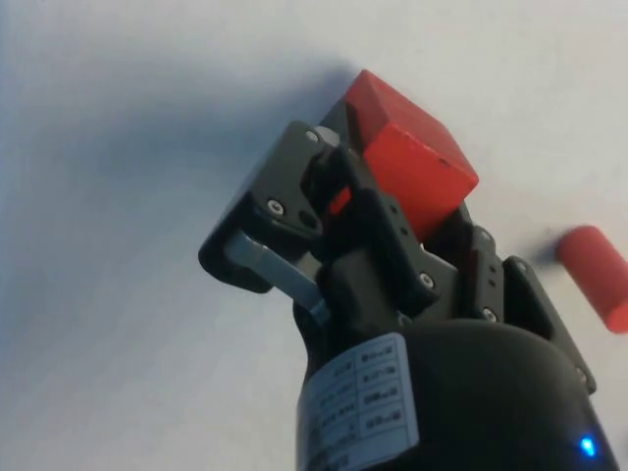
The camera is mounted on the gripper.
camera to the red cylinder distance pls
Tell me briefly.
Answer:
Maybe 32.7 centimeters.
